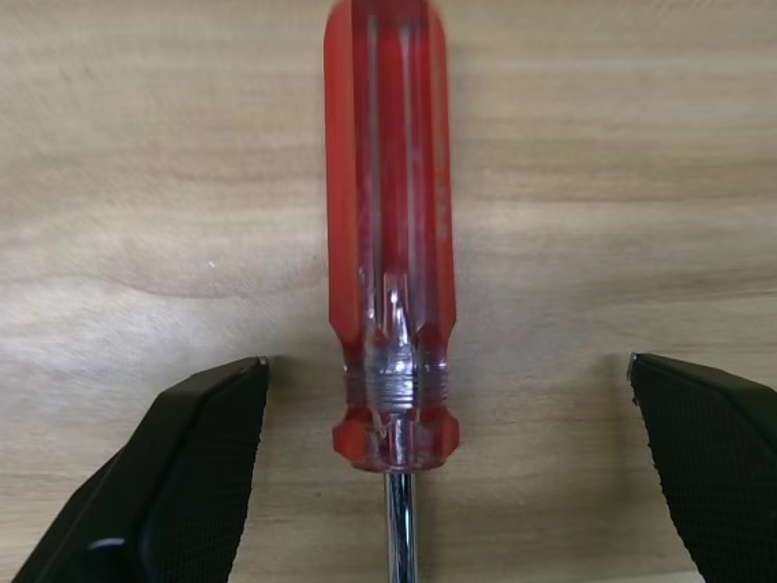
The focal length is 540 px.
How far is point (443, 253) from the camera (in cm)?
9.4
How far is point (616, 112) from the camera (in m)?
0.112
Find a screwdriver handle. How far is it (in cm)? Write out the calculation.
Position in the image: (385, 253)
Endpoints: (328, 233), (449, 231)
Apparent size = √((449 − 328)² + (233 − 231)²) = 121 px
Actual size ≈ 2.1 cm
Depth = focal length × actual size ÷ apparent size = 540 × 2.1 ÷ 121 = 9.4 cm
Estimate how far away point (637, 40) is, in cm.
11.3
